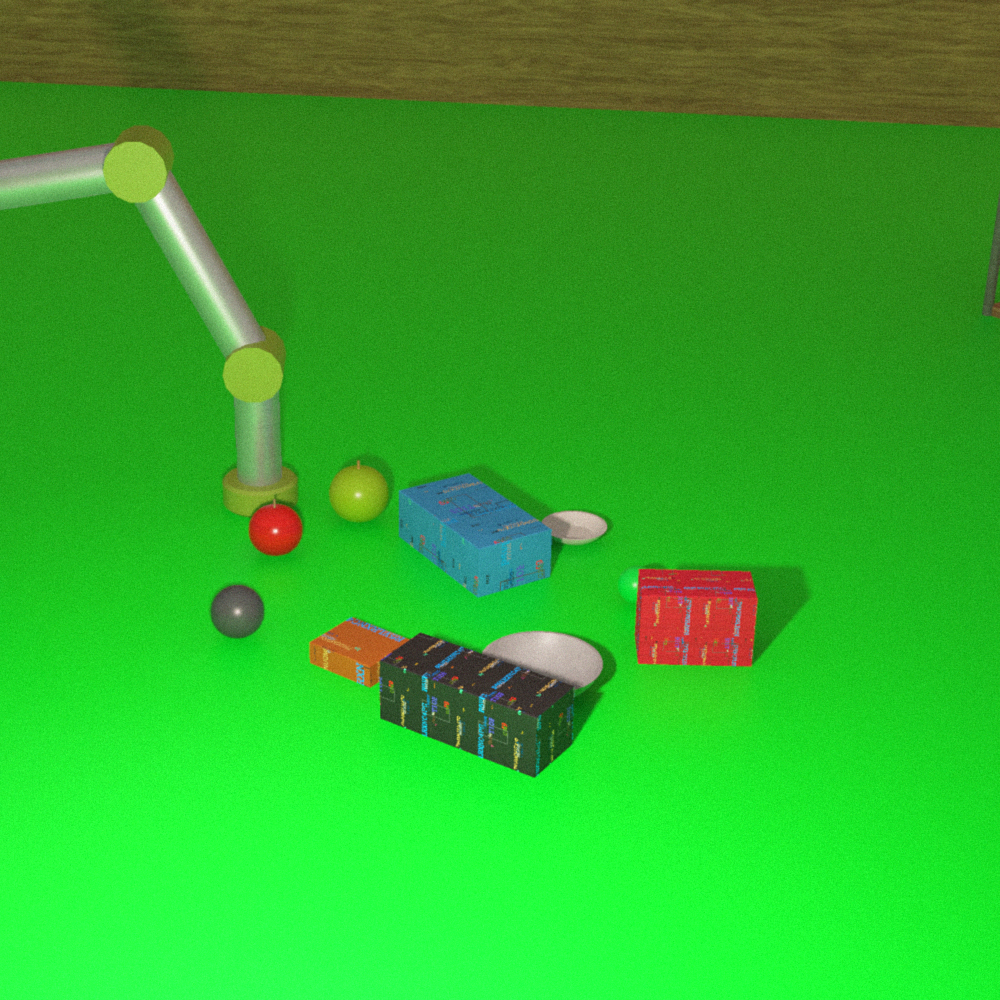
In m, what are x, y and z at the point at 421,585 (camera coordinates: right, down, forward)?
(-0.088, 0.096, 1.970)

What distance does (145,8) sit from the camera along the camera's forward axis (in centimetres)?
415.5

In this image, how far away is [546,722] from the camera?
1.62m

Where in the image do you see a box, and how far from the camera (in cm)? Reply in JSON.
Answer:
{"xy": [477, 703], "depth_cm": 163.8}

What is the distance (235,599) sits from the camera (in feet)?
5.99

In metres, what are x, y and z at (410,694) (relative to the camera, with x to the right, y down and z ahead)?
(-0.086, 0.187, 1.683)

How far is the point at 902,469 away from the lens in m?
2.29

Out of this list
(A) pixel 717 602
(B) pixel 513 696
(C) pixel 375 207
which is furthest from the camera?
(C) pixel 375 207

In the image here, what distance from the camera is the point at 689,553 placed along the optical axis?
205.5cm

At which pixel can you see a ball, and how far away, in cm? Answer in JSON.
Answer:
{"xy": [237, 611], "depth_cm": 182.1}

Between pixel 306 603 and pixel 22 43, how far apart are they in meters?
2.77

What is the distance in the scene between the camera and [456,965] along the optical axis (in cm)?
139.5

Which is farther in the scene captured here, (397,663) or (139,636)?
(139,636)

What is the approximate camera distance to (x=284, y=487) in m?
2.12

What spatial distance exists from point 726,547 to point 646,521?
4.39 inches

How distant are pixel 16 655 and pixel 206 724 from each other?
24.9 cm

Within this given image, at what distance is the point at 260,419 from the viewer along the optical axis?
208.0 centimetres

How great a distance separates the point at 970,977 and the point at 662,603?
52.6 centimetres

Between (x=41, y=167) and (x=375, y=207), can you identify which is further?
(x=375, y=207)
